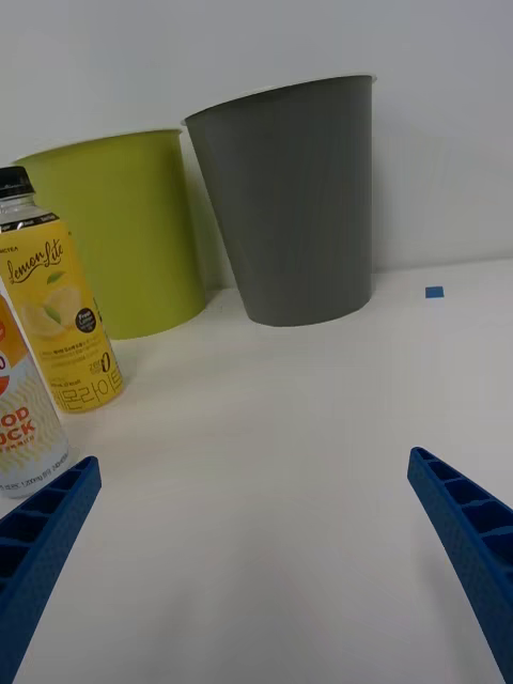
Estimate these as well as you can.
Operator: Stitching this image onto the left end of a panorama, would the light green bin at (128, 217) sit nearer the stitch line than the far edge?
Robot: no
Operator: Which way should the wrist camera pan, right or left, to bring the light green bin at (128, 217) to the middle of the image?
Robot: left
